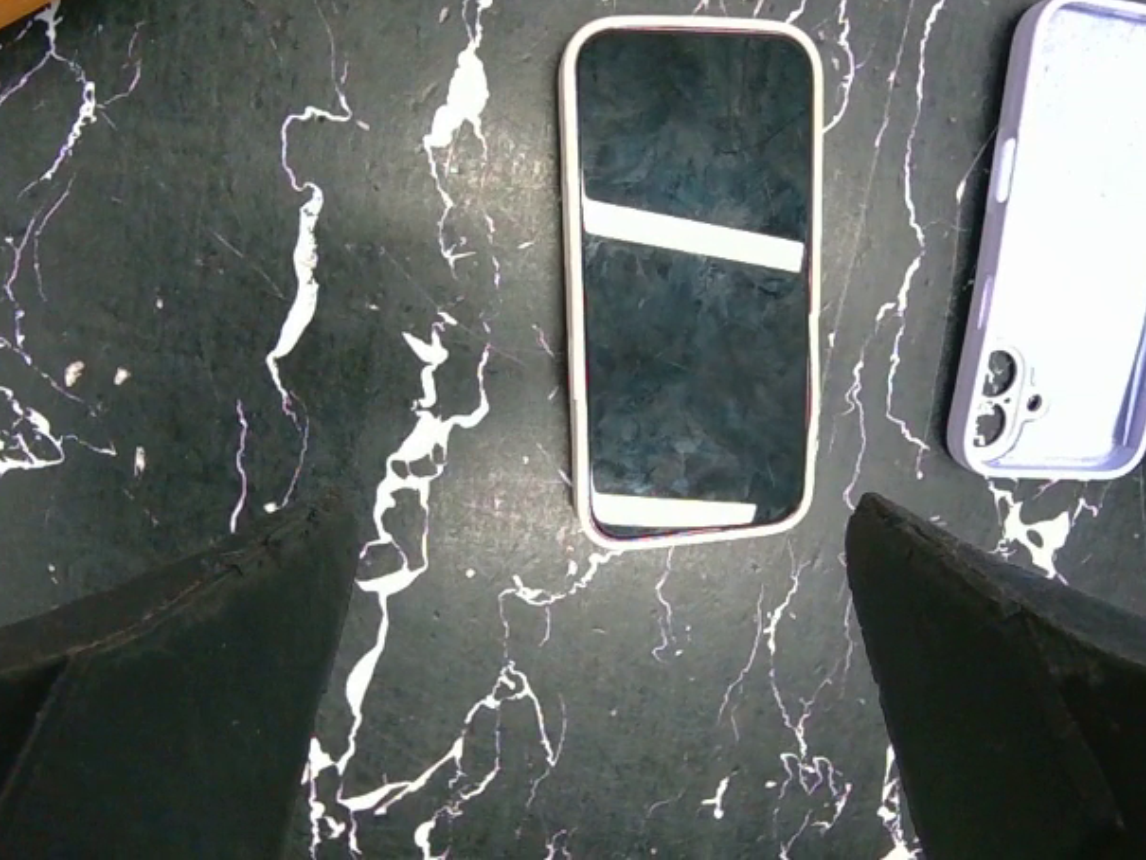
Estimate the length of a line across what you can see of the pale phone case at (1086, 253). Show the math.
True span ≈ 15.5 cm
Edge pixels: (1048, 478), (1129, 2)
Span in pixels = √((1129 - 1048)² + (478 - 2)²) = 483 px
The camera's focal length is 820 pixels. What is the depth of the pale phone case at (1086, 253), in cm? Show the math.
Distance = focal length · true span / span in pixels = 820 · 15.5 / 483 = 26.3 cm
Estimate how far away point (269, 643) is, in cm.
11.2
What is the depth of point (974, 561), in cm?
10.6
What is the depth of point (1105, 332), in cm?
27.9
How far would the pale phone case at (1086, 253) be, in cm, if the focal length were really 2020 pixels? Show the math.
Distance = focal length · true span / span in pixels = 2020 · 15.5 / 483 = 64.8 cm
